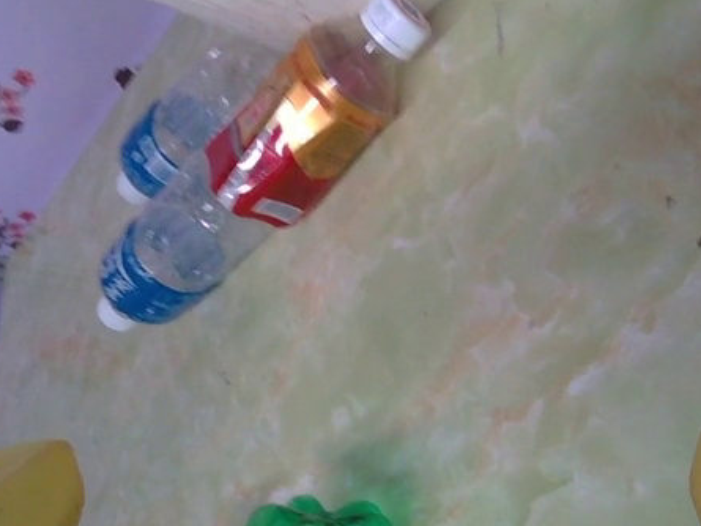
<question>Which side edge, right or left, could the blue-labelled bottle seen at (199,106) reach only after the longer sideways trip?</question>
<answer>right</answer>
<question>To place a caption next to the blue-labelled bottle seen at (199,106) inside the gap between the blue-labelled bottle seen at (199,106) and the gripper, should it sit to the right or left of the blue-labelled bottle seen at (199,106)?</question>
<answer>right</answer>
